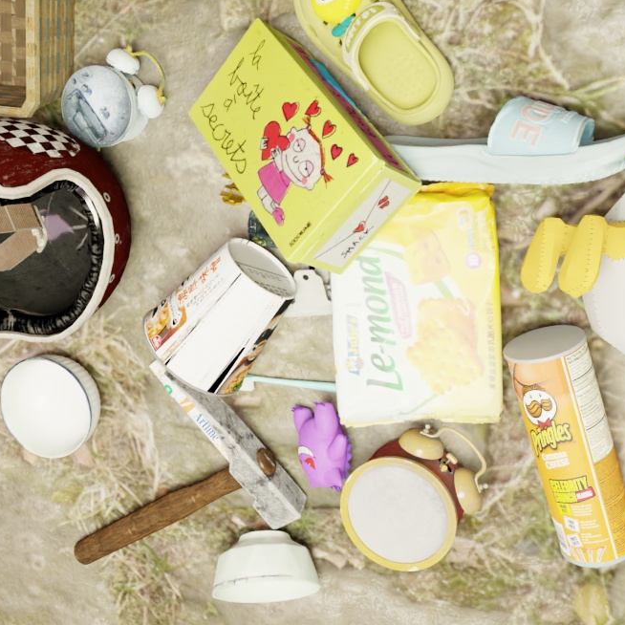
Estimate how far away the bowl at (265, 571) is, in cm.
95.0
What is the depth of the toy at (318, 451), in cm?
91.1
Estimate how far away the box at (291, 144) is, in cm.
80.0
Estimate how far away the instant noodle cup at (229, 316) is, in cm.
88.0
